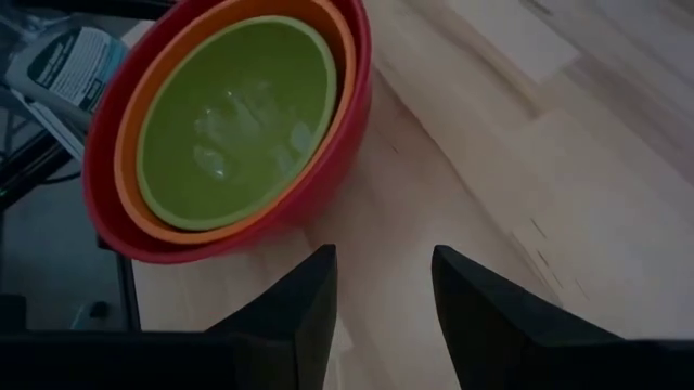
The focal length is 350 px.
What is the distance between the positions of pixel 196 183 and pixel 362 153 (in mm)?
147

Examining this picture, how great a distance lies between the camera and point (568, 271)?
0.763 ft

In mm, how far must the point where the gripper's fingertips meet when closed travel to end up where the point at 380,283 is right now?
176

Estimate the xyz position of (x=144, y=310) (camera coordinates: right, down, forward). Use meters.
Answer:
(-0.213, 0.117, 0.361)

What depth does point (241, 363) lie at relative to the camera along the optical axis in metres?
0.04

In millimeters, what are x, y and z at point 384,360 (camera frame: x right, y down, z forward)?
(24, 119, 256)

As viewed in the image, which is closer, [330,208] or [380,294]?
[380,294]

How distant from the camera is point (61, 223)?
176.6cm

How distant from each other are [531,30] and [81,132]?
47.8 cm

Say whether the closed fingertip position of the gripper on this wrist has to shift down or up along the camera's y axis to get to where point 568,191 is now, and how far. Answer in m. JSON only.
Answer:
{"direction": "up", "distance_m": 0.022}

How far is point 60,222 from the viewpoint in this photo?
177.4cm

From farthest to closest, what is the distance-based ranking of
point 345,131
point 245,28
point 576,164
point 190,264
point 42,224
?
point 42,224, point 190,264, point 245,28, point 576,164, point 345,131

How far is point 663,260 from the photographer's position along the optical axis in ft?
0.71

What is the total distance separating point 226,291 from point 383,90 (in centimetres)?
24.4

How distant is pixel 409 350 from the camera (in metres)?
0.25

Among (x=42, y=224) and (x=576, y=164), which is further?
(x=42, y=224)

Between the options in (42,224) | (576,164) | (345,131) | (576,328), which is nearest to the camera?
(576,328)

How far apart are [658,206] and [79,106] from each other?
1.627 feet

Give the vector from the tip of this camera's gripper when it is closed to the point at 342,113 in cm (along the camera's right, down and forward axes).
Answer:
(-1.6, -7.1, 11.1)

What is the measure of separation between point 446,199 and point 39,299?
2.08 metres

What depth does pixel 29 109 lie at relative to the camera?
1.253ft

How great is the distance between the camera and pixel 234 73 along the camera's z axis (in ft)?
1.09

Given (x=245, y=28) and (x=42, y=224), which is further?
(x=42, y=224)

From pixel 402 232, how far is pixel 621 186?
0.15 metres

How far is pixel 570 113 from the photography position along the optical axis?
269 mm

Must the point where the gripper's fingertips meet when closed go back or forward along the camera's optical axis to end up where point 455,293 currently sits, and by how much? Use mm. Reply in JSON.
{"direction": "back", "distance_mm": 24}

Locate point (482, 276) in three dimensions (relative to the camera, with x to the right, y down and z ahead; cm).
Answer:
(3.0, 1.9, 8.2)
